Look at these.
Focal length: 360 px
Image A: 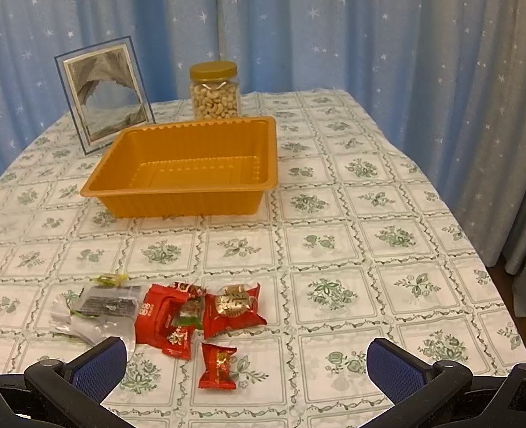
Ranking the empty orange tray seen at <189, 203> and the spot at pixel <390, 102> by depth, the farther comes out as the spot at pixel <390, 102>.
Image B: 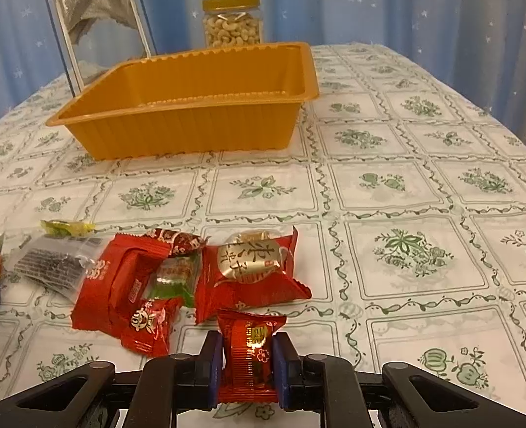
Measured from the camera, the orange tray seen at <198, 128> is 33.5cm away.
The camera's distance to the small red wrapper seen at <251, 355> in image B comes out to 12.5cm.
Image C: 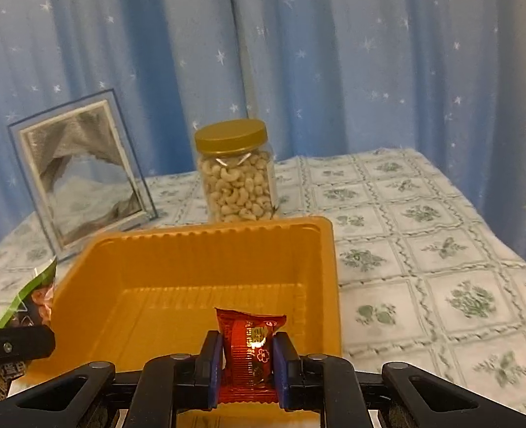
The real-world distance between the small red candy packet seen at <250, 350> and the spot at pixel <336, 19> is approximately 68.5cm.
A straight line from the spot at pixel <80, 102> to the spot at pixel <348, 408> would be 54.9cm long.
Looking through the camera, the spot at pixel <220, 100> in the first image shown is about 68.6cm away.
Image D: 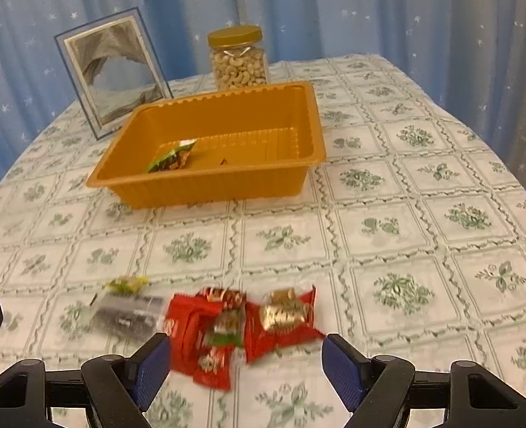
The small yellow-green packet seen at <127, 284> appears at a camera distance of 32.3cm.
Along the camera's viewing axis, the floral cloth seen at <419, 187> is 40.1cm out.
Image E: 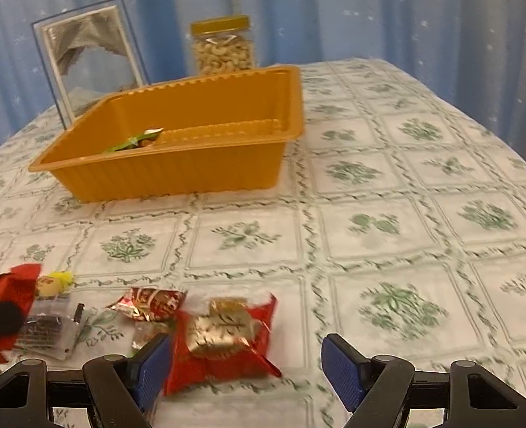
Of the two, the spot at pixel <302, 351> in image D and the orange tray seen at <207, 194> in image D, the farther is the orange tray seen at <207, 194> in image D.
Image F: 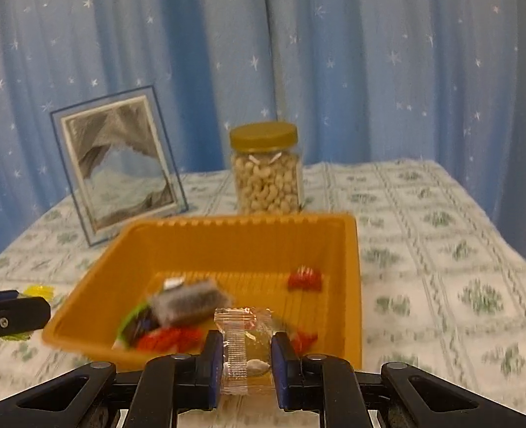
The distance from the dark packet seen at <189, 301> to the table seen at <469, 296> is 29.2cm.
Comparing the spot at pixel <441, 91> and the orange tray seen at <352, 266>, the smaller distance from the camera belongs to the orange tray seen at <352, 266>.
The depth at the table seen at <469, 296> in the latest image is 33.9cm.
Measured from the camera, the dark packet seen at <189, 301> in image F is 34.4cm away.
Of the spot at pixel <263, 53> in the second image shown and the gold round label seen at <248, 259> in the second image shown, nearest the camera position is the gold round label seen at <248, 259> in the second image shown.
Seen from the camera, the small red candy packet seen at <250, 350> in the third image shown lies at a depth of 12.6cm.
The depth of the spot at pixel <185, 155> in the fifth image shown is 30.4cm.
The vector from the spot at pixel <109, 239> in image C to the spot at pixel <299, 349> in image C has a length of 24.6cm.
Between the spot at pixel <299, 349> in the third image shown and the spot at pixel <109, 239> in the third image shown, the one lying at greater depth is the spot at pixel <109, 239> in the third image shown.
